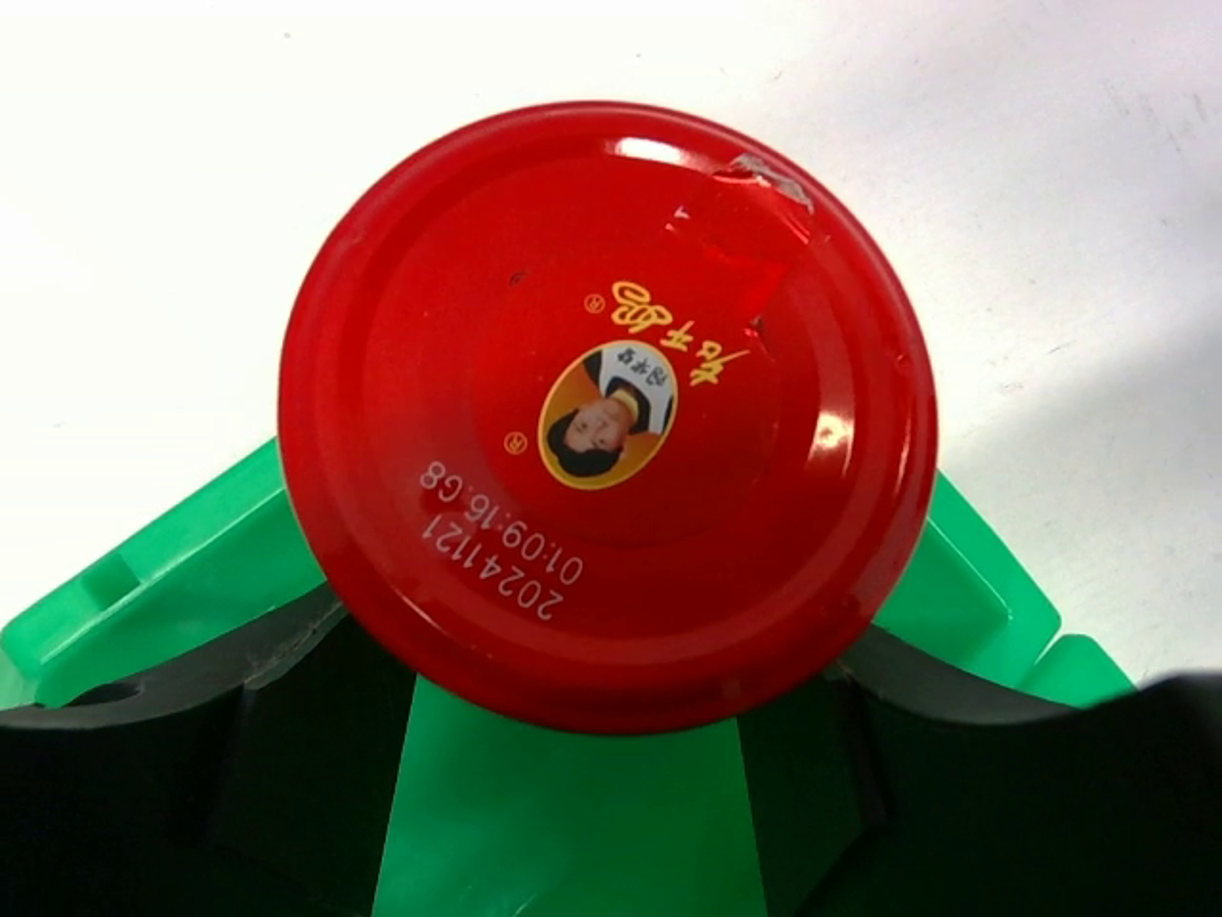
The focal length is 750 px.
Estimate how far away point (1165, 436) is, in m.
0.24
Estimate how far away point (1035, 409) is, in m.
0.24
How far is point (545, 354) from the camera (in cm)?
6.8
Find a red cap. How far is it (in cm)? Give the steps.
Location: (608, 421)
Endpoints: (279, 418), (934, 418)
Span in the image = 934 − 279 = 655 px
Real span ≈ 6.2 cm
Depth = focal length × real span ÷ span in the image = 750 × 6.2 ÷ 655 = 7.1 cm
